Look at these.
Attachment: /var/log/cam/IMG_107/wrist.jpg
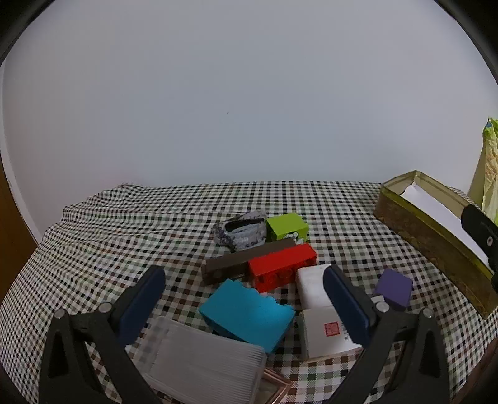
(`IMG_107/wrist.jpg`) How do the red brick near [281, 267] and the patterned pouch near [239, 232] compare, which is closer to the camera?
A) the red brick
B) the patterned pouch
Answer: A) the red brick
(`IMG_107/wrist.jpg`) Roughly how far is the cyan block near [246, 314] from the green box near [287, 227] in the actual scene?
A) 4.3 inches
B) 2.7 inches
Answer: A) 4.3 inches
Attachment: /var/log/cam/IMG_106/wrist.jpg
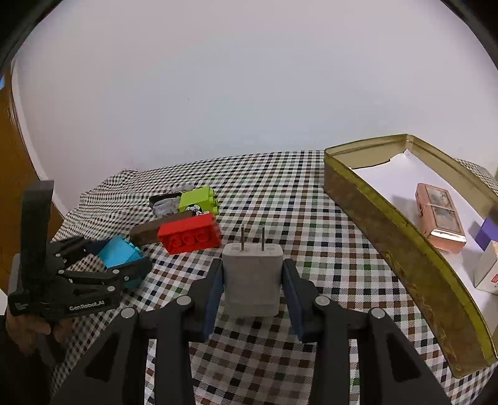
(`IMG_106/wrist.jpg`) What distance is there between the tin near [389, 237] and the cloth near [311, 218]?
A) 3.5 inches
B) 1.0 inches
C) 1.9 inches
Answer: A) 3.5 inches
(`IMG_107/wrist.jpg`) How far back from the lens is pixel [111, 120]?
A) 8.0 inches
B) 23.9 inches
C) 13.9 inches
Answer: C) 13.9 inches
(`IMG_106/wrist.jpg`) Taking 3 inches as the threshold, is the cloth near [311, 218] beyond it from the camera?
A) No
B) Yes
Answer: B) Yes
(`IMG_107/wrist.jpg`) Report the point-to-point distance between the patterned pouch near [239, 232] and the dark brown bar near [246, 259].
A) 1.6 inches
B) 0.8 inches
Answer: A) 1.6 inches
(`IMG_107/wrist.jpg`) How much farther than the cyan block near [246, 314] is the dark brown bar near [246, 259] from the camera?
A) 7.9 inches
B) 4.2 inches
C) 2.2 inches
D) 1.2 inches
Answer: C) 2.2 inches
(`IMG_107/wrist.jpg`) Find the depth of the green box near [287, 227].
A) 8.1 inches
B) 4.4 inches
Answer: A) 8.1 inches
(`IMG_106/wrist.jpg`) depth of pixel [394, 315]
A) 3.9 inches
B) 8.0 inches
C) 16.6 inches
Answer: A) 3.9 inches
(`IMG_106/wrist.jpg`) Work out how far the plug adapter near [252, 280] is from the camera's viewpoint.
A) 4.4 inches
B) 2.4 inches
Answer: A) 4.4 inches
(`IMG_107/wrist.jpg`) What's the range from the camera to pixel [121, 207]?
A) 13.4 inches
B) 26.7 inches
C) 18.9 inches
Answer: A) 13.4 inches
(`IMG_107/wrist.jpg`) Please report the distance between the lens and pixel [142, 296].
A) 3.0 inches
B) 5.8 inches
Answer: A) 3.0 inches
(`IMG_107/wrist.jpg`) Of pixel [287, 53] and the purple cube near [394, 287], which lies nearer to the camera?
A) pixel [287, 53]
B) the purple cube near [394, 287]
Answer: B) the purple cube near [394, 287]
